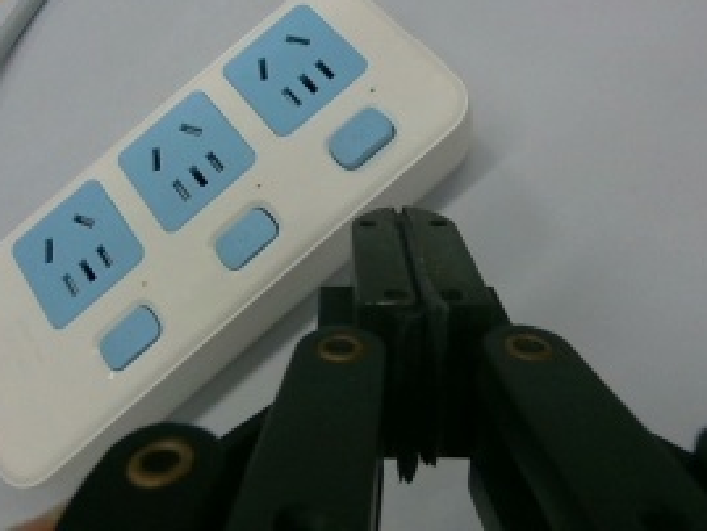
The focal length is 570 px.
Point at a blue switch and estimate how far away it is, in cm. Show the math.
Location: (248, 237)
Opposite edges: (221, 260), (270, 217)
Apparent size = √((270 - 221)² + (260 - 217)²) = 65 px
Actual size ≈ 1.8 cm
Depth = focal length × actual size / apparent size = 570 × 1.8 / 65 = 15.8 cm
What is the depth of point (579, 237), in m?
0.17
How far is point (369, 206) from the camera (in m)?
0.16
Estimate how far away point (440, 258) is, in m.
0.09
